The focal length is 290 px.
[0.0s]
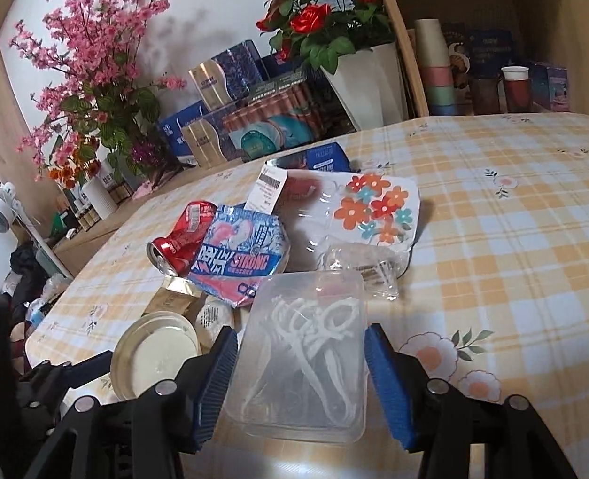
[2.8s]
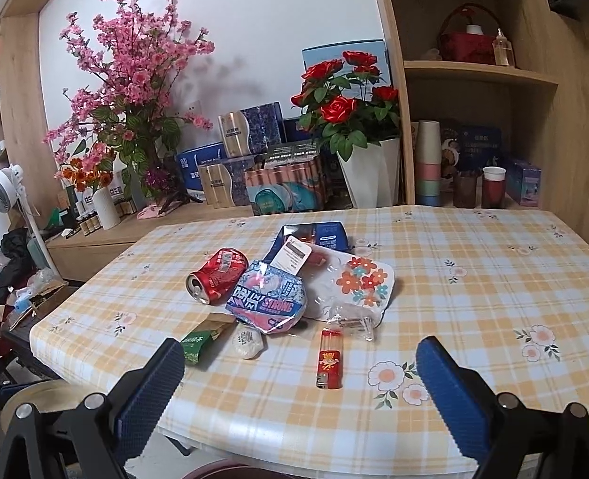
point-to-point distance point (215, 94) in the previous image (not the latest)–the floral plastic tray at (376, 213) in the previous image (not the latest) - 29.1 inches
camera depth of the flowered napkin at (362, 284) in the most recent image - 15.2 inches
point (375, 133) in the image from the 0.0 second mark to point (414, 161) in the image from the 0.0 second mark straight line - 6.8 inches
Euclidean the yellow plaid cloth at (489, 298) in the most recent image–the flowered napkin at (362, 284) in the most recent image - 7.4 inches
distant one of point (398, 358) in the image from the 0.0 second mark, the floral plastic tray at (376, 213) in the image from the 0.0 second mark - The floral plastic tray at (376, 213) in the image from the 0.0 second mark
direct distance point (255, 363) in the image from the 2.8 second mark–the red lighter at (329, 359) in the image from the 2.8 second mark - 3.5 inches
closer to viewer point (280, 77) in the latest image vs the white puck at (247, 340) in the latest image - The white puck at (247, 340) in the latest image
